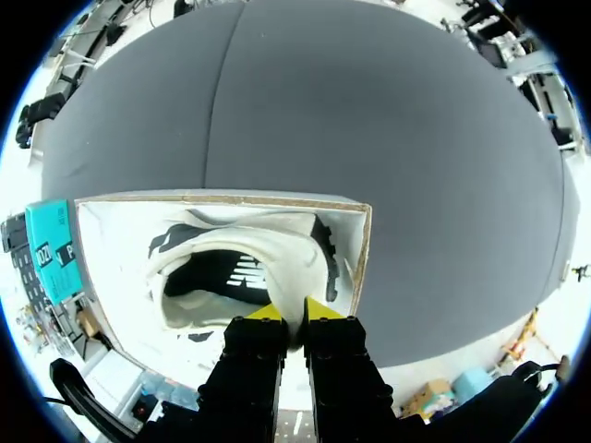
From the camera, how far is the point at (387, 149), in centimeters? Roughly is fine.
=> Around 20 cm.
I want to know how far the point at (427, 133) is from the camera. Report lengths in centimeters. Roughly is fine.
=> Around 19 cm.
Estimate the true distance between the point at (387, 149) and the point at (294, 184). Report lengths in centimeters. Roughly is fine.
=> Around 12 cm.
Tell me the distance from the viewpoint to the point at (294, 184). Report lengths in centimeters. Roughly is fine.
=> Around 22 cm.
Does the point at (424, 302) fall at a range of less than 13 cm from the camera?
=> No.
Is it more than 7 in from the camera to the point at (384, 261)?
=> Yes.
